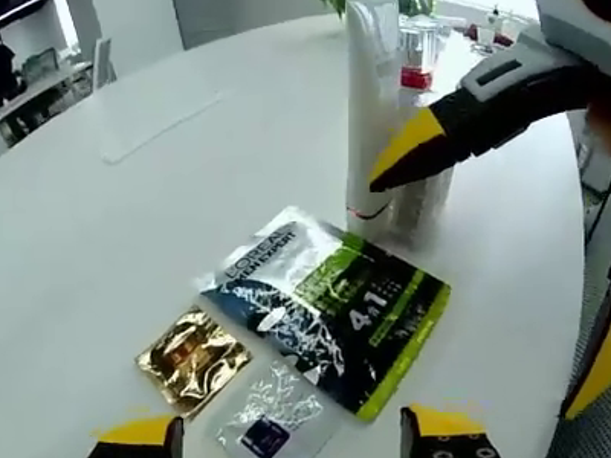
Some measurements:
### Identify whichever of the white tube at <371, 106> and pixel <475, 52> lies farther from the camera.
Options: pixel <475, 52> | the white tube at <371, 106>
pixel <475, 52>

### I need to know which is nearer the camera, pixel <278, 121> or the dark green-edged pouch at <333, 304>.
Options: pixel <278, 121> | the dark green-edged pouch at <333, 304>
the dark green-edged pouch at <333, 304>

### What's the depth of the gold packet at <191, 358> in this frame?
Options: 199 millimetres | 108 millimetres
199 millimetres

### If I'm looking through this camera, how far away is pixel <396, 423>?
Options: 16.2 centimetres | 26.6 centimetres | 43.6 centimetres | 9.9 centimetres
16.2 centimetres

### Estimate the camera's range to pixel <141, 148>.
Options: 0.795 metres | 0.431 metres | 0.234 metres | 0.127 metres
0.431 metres

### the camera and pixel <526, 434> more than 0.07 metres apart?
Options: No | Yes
Yes

